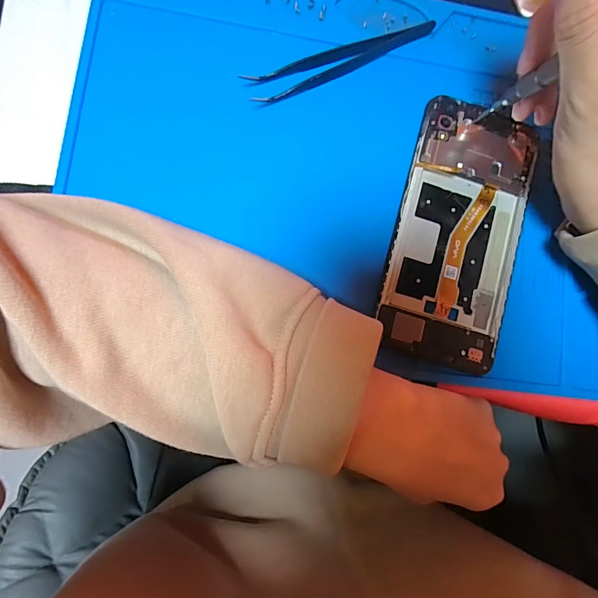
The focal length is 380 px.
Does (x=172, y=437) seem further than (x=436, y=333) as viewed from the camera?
No

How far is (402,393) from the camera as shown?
17.7 centimetres

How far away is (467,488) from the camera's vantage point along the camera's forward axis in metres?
0.202

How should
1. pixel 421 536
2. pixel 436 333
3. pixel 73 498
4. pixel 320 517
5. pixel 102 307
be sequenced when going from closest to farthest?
pixel 102 307 < pixel 436 333 < pixel 421 536 < pixel 320 517 < pixel 73 498

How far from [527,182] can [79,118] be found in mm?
252

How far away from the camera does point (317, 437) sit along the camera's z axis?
0.155 m

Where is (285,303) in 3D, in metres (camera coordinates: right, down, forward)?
(-0.006, 0.002, 0.162)

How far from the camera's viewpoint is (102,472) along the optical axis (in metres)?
0.441

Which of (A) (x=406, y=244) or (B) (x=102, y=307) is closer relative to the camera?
(B) (x=102, y=307)

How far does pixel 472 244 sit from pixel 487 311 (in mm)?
38

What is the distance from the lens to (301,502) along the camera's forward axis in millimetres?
345

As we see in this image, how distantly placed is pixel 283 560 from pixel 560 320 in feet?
0.908

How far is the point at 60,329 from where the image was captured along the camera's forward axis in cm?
13.7

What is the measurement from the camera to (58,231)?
15.3 cm

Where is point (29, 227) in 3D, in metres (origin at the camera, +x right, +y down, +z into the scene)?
(-0.105, -0.028, 0.148)

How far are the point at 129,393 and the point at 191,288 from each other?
0.047m

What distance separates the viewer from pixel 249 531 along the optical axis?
334 millimetres

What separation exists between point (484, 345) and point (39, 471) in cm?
48.0

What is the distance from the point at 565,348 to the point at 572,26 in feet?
0.525

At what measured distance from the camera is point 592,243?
0.188 m

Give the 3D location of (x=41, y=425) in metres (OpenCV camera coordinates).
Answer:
(-0.105, 0.052, 0.155)

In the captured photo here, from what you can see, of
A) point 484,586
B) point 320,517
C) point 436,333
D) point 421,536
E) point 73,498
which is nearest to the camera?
point 436,333
